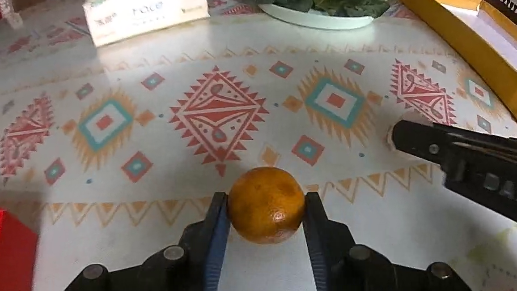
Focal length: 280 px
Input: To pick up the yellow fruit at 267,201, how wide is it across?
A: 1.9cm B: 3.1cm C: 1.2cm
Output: B
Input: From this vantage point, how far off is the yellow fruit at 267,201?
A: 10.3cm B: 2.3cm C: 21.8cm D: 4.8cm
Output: A
